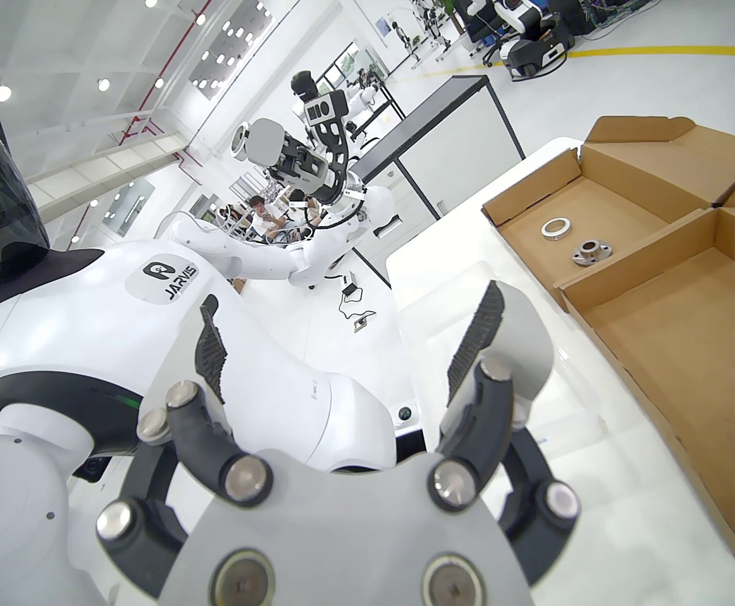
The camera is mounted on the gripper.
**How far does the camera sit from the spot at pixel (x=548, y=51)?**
~254.1 cm

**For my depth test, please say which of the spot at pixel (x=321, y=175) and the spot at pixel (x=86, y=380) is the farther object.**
the spot at pixel (x=321, y=175)

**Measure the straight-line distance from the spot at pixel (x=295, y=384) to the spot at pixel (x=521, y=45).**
~393.1 cm

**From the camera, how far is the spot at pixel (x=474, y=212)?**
~75.8 cm

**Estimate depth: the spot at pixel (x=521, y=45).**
~259.5 cm

